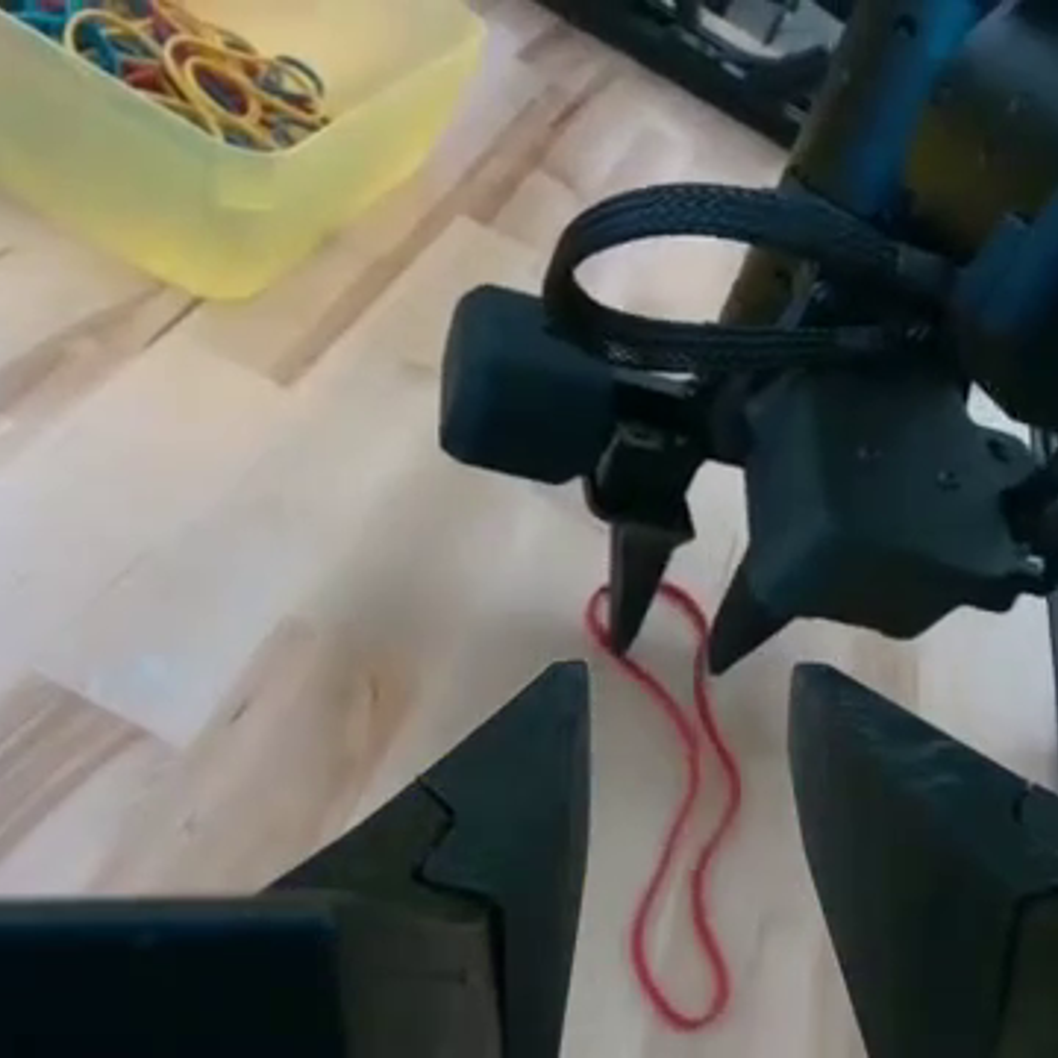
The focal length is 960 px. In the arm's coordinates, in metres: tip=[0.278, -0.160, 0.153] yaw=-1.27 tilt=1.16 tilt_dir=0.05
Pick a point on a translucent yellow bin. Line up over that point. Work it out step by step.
Translucent yellow bin: pixel (210, 210)
Where the gripper would land: (313, 1035)
Offset right in the picture ≈ -0.090 m
Offset up in the picture ≈ 0.220 m
Picture right, in the arm's axes = (cos(yaw), sin(yaw)) = (cos(-1.27), sin(-1.27)) = (0.296, -0.955)
Picture up, in the arm's axes = (-sin(yaw), cos(yaw)) = (0.955, 0.296)
Move = offset right × picture right + offset up × picture up = -0.090 × (0.296, -0.955) + 0.220 × (0.955, 0.296) = (0.183, 0.151) m
New position = tip + move = (0.278, -0.160) + (0.183, 0.151) = (0.461, -0.009) m
Length of the move = √(0.183² + 0.151²) = 0.237 m
Lined up before the move (within 0.02 m)? 0.237 ≥ 0.02, so no
